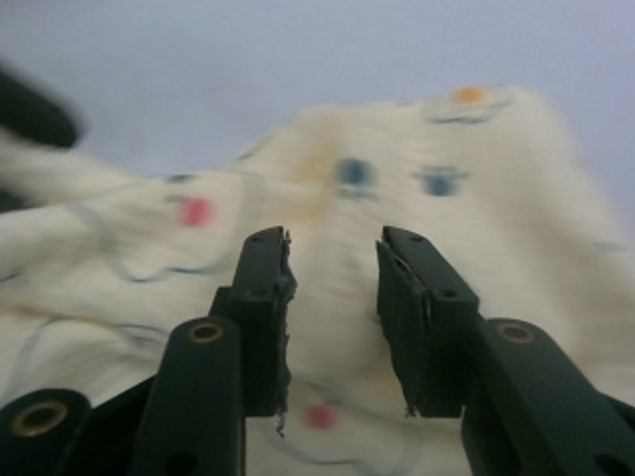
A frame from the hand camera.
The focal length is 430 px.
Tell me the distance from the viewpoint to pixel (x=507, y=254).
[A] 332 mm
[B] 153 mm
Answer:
B
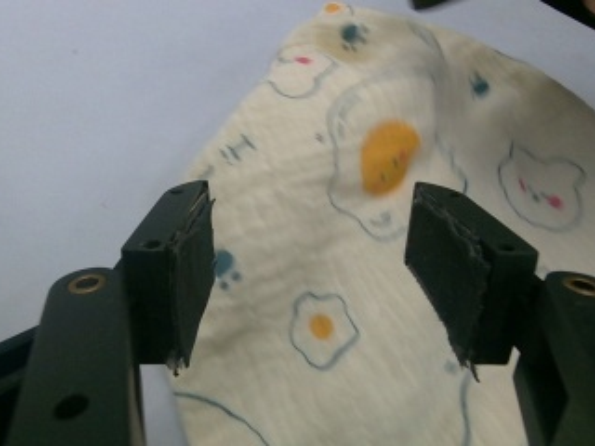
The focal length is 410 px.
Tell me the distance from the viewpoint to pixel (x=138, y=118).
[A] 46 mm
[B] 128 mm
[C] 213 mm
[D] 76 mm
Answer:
C
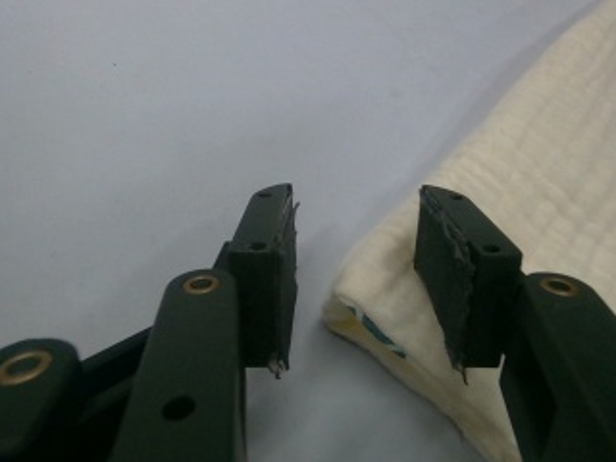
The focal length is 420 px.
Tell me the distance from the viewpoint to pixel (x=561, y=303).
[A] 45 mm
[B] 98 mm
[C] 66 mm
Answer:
C
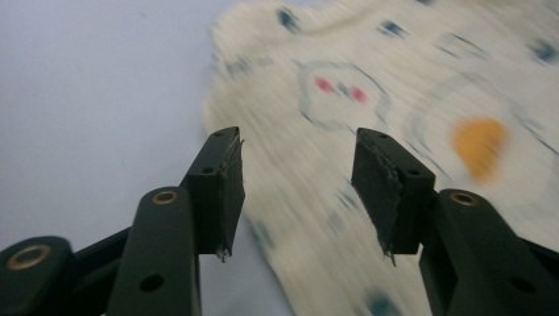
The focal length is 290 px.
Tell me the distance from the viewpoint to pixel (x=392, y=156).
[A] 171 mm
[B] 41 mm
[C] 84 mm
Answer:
C
